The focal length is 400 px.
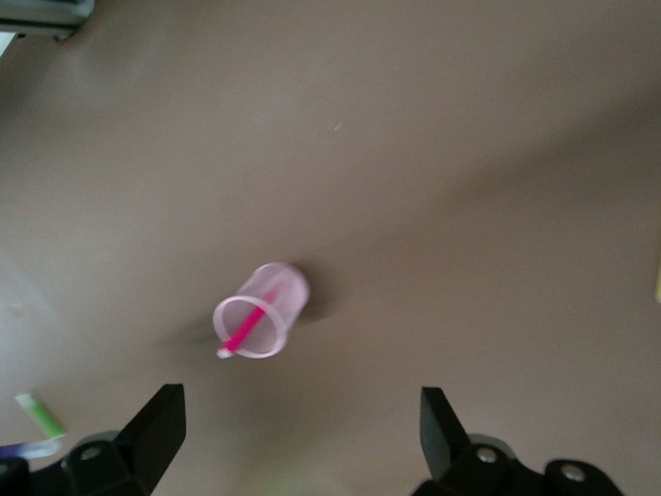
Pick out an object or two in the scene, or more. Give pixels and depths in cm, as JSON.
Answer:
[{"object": "magenta pen", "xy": [245, 333], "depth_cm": 49.3}, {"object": "holder", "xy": [290, 290], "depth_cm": 50.3}]

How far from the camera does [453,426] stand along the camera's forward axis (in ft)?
0.388

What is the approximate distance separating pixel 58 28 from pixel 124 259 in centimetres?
32.0

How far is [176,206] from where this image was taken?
558 millimetres

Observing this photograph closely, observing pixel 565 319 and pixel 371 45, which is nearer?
pixel 371 45

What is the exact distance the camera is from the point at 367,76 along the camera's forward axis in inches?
16.49

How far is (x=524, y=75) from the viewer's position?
38.0 cm

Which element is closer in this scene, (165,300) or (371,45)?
(371,45)

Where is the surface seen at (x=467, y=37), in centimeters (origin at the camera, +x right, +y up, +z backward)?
(12.8, 20.3, -37.9)

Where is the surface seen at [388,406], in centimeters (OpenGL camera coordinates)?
(8.5, -24.0, -61.0)

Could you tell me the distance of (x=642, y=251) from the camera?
1.370 ft

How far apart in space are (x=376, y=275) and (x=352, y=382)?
0.638 feet

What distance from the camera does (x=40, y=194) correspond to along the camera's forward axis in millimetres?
619

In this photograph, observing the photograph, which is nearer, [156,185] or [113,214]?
[156,185]

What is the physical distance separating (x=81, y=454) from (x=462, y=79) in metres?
0.415

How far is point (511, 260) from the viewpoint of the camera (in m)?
0.461

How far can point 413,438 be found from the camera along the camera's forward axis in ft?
2.045

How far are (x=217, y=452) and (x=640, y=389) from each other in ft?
2.345
